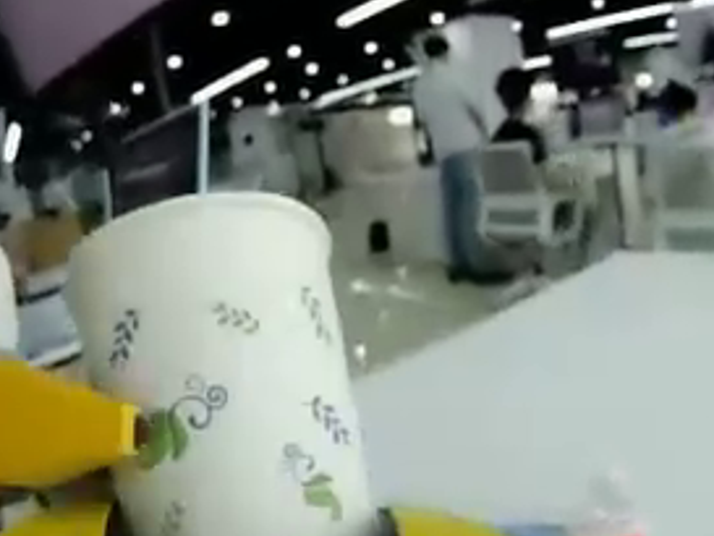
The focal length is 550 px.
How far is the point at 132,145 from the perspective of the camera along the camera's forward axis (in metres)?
0.825

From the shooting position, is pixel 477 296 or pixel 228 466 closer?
pixel 228 466

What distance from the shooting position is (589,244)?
345.5cm

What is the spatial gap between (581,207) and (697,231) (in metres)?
0.994

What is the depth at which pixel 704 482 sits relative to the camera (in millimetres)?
360

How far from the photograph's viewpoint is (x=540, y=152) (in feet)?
9.193

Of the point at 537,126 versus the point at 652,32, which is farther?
the point at 652,32

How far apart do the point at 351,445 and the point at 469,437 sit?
17.54 inches

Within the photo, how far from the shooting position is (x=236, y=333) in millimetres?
100

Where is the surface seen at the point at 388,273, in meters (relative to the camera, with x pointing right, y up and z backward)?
(0.264, -0.043, -4.634)

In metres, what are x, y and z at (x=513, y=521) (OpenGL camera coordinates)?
(0.126, -0.189, -0.380)

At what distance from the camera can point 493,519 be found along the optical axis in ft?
1.278

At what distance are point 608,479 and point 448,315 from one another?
3037 millimetres

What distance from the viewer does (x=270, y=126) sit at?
198.86 inches

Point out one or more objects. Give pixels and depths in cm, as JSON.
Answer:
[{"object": "white paper cup", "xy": [226, 409], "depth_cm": 9.4}]

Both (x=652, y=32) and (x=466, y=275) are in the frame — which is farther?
(x=652, y=32)

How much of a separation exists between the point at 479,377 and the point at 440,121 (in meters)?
3.273

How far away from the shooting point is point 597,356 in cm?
63.6
